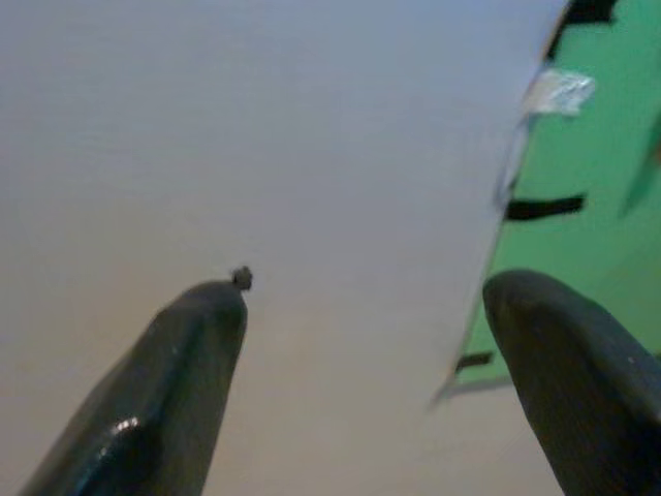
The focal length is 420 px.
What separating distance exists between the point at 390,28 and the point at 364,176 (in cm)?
9.8

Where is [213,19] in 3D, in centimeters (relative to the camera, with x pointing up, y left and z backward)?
(13.1, 7.0, -24.1)

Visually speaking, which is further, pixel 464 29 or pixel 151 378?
pixel 464 29

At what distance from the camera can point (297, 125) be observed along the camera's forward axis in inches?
11.08

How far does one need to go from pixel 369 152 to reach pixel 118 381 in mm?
260

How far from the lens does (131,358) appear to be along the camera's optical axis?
0.067 meters

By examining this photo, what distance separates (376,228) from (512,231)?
4.78 inches

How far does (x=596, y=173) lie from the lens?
0.342 m

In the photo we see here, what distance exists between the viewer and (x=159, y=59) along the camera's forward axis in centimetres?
24.6

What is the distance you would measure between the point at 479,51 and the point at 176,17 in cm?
19.0

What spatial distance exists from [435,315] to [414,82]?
8.44 inches

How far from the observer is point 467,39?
0.892 feet

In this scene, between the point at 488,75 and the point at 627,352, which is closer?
the point at 627,352

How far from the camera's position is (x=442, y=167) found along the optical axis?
317mm

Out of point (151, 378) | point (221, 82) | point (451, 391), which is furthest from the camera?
point (451, 391)

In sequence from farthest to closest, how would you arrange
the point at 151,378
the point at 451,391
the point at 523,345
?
the point at 451,391, the point at 523,345, the point at 151,378

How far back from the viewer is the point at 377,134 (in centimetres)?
29.5

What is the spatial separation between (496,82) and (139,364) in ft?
0.973

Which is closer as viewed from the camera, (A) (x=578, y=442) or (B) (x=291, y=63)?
(A) (x=578, y=442)

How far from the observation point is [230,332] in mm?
88

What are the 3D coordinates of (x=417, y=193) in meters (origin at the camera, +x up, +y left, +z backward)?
(0.041, -0.064, -0.325)

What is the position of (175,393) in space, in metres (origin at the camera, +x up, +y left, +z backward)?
(-0.022, 0.024, -0.062)

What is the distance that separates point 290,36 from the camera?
0.253m
